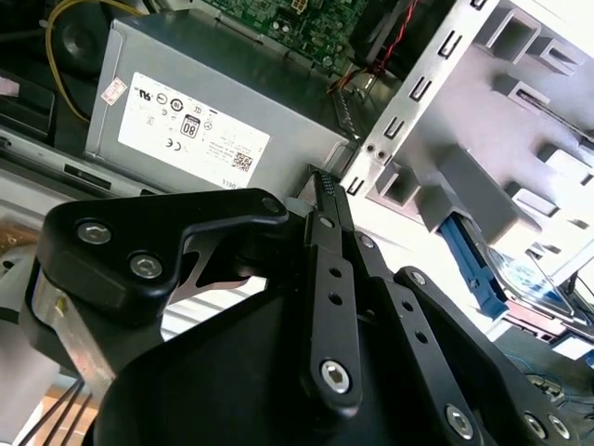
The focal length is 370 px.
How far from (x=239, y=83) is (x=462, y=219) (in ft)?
0.858

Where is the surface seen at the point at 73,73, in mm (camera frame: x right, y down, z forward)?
(-200, -132, 328)

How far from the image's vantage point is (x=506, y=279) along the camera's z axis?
0.289m

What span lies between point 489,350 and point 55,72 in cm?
31.7

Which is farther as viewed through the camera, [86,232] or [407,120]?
[407,120]

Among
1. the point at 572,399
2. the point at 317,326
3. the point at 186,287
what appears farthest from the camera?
the point at 572,399

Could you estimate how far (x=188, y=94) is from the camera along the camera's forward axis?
193 mm

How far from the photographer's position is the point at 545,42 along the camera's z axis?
29.1 centimetres

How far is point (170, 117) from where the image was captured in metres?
0.200

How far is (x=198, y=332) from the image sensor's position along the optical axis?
7.0 centimetres

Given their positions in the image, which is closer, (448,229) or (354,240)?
(354,240)

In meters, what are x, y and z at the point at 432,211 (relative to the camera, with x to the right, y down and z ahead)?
(0.141, -0.010, 0.377)

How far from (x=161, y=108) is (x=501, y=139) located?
0.315 metres

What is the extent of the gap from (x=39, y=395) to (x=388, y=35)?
46.5 cm

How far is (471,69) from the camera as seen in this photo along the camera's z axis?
32.2cm

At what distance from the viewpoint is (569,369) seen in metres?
1.793

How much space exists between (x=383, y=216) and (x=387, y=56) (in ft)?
0.824

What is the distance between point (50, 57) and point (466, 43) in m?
0.277

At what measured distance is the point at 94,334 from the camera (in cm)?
6.8

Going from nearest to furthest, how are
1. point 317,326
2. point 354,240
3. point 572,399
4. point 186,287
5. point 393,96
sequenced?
1. point 317,326
2. point 186,287
3. point 354,240
4. point 393,96
5. point 572,399

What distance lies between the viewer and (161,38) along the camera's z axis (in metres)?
0.186

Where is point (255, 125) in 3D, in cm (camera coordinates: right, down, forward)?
(-2.2, -5.2, 20.1)

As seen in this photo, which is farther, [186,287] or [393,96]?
[393,96]
